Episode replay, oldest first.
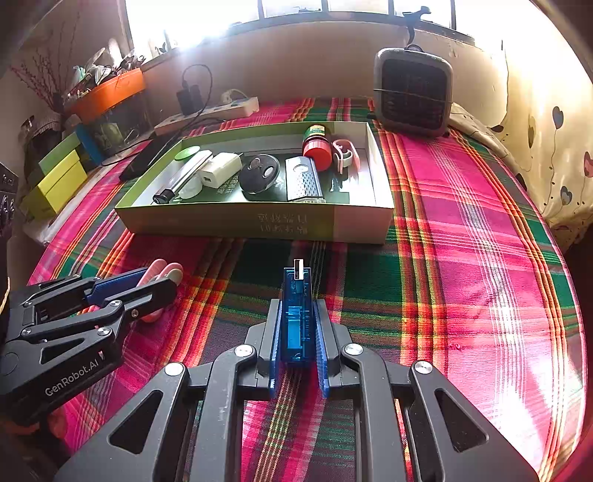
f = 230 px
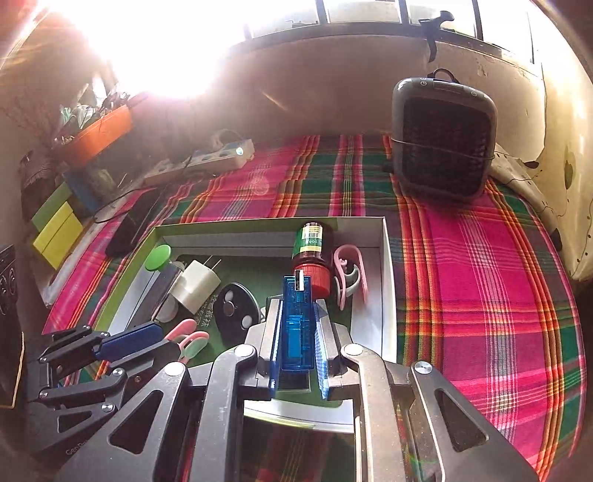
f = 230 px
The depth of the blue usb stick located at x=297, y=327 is 11.0 centimeters.
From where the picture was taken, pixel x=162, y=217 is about 31.1 centimeters away.
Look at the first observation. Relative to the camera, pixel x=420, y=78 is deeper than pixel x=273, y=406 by 11.1 centimeters.
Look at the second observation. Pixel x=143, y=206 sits 33.7 centimeters from the camera.
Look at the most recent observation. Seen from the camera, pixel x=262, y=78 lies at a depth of 33.3 centimeters.
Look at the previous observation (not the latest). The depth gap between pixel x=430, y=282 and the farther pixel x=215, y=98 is 33.4 centimeters.
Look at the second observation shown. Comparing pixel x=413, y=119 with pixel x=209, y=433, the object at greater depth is pixel x=413, y=119.
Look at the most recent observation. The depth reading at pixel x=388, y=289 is 13.9 centimeters.
